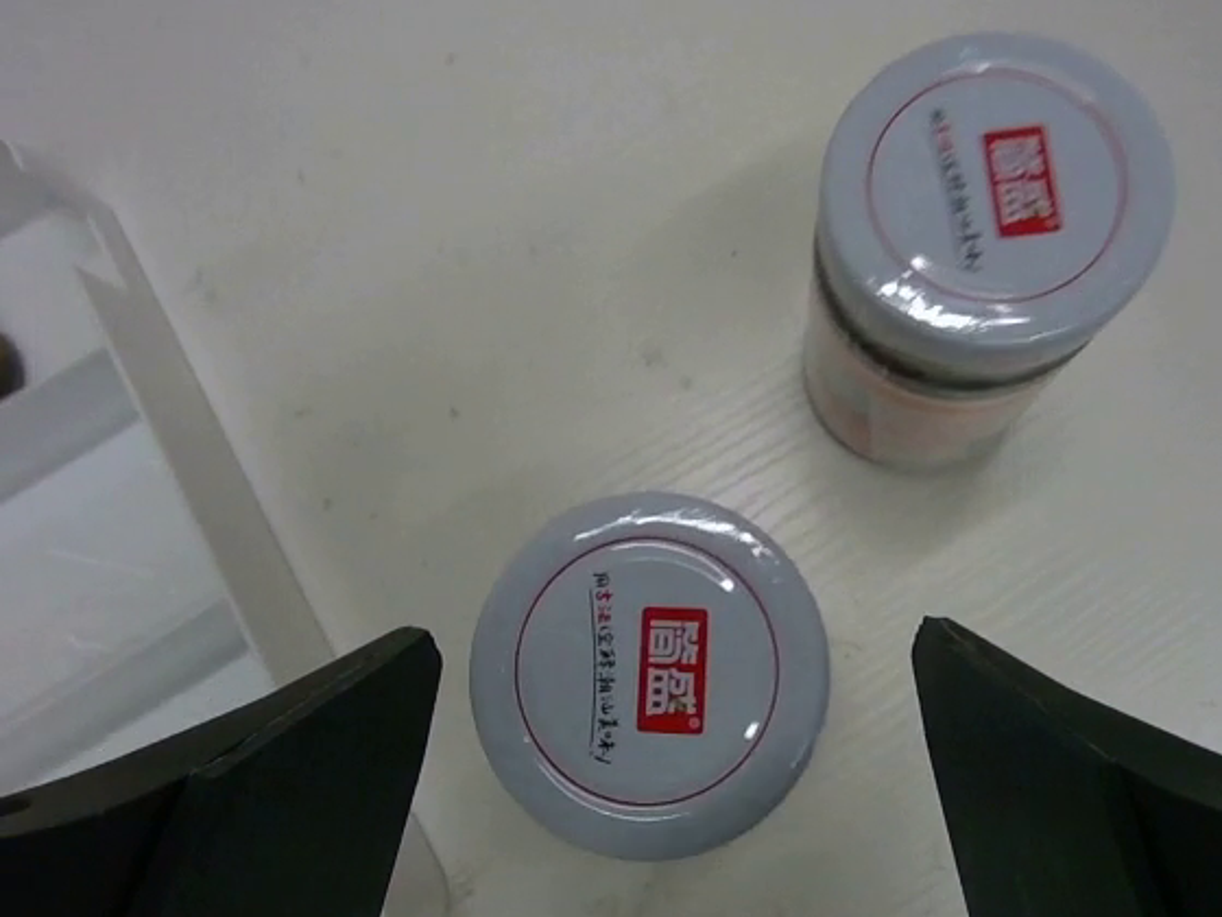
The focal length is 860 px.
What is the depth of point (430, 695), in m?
0.146
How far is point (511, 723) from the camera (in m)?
0.139
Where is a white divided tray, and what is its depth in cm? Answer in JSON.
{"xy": [158, 612], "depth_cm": 24.8}
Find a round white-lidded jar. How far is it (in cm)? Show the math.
Location: (996, 184)
Endpoints: (838, 122), (1078, 351)
Size in pixels = √((1078 - 838)² + (351 - 122)²) = 332 px
Real size ≈ 5.9 cm
Distance from the camera = focal length × real size / size in pixels = 860 × 5.9 / 332 = 15.3 cm
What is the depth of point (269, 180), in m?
0.269
